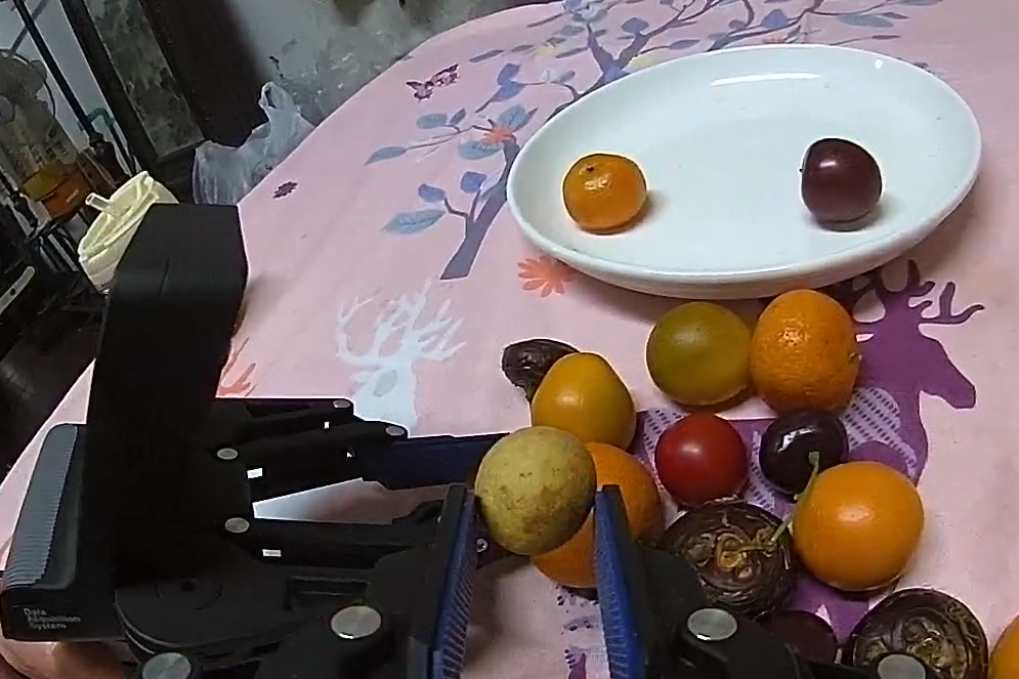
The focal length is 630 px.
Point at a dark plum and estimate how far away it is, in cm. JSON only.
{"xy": [840, 183], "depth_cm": 24.6}
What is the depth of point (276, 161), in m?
1.263
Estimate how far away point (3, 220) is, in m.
2.801
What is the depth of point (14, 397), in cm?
242.0
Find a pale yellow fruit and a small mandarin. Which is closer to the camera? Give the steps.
Pale yellow fruit: pixel (535, 491), depth: about 12.1 cm
Small mandarin: pixel (604, 192), depth: about 30.3 cm
Compare the depths: 12.1 < 30.3
Closer: pale yellow fruit
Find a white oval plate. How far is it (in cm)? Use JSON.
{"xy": [922, 222], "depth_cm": 20.7}
